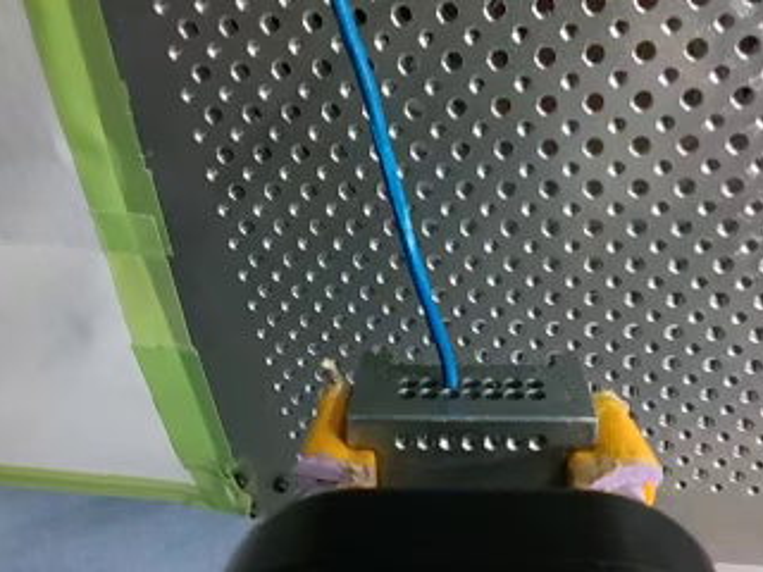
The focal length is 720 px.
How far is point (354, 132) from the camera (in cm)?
33.9
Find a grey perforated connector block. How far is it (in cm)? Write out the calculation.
Position in the image: (487, 434)
Opposite edges: (349, 419), (594, 423)
Span in the image = sqrt((594 - 349)**2 + (423 - 419)**2) = 245 px
Actual span ~ 3.9 cm
Depth = focal length * actual span / span in the image = 720 * 3.9 / 245 = 11.5 cm
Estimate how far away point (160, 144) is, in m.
0.359
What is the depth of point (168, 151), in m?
0.360
